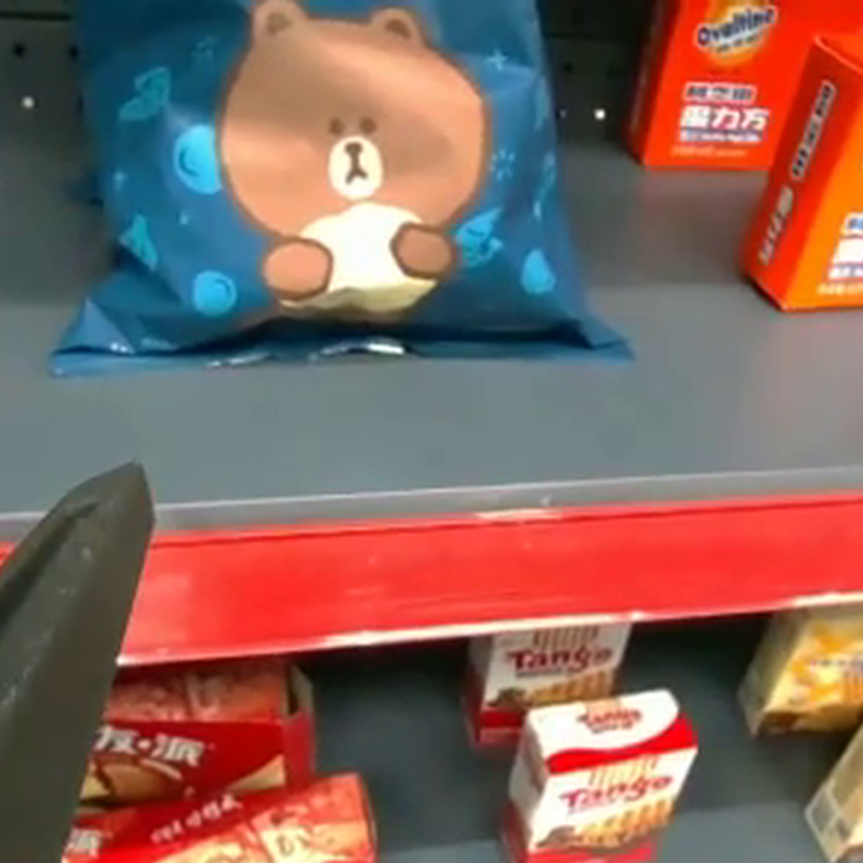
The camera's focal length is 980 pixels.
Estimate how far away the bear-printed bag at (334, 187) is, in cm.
34.3
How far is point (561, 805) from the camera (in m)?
0.608
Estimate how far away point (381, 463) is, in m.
0.333
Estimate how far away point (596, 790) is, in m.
0.609
